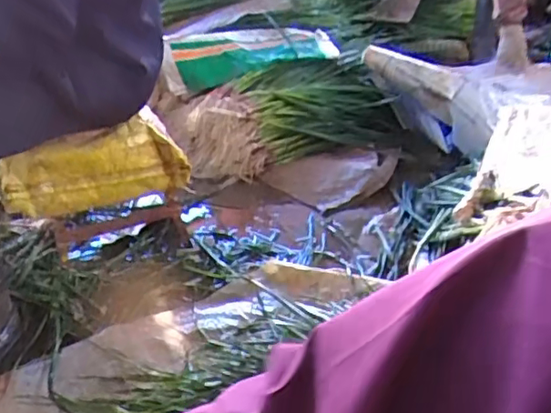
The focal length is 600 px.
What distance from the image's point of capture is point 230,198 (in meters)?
1.51

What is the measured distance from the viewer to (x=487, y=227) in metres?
0.98

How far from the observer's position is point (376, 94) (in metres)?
1.65

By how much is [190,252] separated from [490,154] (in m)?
0.64

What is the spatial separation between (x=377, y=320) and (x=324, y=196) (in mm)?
1179

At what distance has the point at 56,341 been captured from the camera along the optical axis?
3.609ft

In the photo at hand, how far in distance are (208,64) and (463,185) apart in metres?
0.85

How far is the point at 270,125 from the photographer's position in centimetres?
159.9

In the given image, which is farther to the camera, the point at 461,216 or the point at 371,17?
the point at 371,17

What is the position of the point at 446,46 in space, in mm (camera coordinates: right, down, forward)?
(577, -539, 2053)

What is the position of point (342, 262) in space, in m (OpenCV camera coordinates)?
(0.140, 0.117, 1.262)

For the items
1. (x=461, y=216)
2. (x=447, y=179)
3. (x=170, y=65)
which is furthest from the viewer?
(x=170, y=65)

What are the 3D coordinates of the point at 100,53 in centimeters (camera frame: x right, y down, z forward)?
(-28.5, -25.0, 97.7)

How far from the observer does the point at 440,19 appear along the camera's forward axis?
6.803 ft

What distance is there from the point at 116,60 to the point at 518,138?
0.73 m

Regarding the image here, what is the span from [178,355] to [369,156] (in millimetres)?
684

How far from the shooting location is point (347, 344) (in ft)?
1.09

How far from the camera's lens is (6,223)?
49.98 inches

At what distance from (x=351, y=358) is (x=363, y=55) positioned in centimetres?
149.4

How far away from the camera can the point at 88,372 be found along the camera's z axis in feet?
3.38

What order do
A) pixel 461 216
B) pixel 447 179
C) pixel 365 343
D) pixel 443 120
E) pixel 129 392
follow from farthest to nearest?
pixel 443 120, pixel 447 179, pixel 461 216, pixel 129 392, pixel 365 343

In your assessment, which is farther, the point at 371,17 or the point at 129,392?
the point at 371,17

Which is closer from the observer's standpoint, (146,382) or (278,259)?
(146,382)
